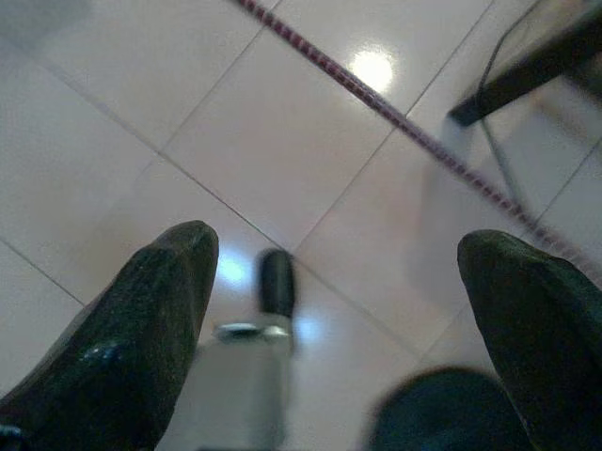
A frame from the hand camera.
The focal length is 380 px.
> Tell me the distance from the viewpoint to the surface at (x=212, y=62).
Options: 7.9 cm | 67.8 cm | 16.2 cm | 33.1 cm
67.8 cm
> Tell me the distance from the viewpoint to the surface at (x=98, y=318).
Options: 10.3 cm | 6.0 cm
6.0 cm
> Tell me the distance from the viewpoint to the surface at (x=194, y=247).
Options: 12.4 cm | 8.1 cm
8.1 cm
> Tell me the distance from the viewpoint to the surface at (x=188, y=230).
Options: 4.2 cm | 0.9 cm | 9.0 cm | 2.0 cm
9.0 cm
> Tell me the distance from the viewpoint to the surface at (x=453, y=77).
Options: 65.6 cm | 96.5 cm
65.6 cm
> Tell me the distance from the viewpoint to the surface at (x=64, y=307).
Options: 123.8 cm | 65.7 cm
65.7 cm
